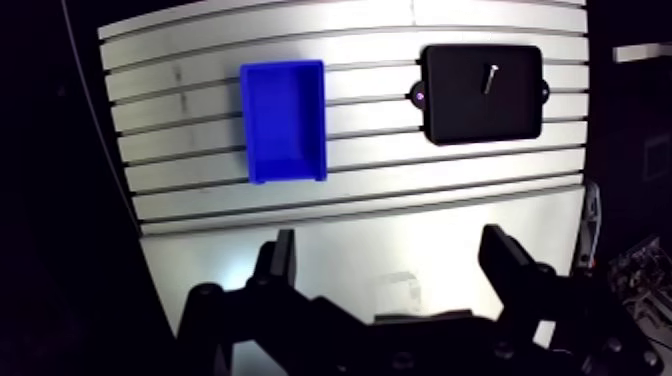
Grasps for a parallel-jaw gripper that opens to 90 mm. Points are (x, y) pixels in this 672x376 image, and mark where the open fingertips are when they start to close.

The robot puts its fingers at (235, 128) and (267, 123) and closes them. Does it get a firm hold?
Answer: Yes

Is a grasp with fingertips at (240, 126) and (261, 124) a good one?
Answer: Yes

